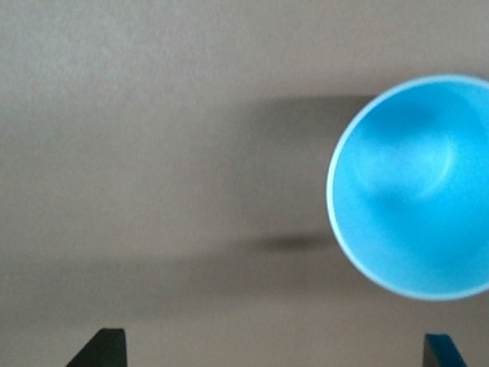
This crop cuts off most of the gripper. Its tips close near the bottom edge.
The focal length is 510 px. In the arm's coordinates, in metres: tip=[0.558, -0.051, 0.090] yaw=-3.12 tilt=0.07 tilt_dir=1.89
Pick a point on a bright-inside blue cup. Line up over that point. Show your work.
Bright-inside blue cup: pixel (442, 180)
Spot straight below the gripper: (283, 261)
Offset right in the picture: about 0.080 m
Offset up in the picture: about 0.041 m
Picture right, in the arm's axes = (cos(yaw), sin(yaw)) = (cos(-3.12), sin(-3.12)) = (-1.000, -0.022)
Picture up, in the arm's axes = (-sin(yaw), cos(yaw)) = (0.022, -1.000)
Move = offset right * picture right + offset up * picture up = 0.080 * (-1.000, -0.022) + 0.041 * (0.022, -1.000) = (-0.079, -0.043) m
Goal = tip + move = (0.558, -0.051) + (-0.079, -0.043) = (0.479, -0.094) m
Length of the move = sqrt((-0.079)^2 + (-0.043)^2) = 0.090 m
Lined up to begin with (within 0.02 m)? 0.090 >= 0.02, so no
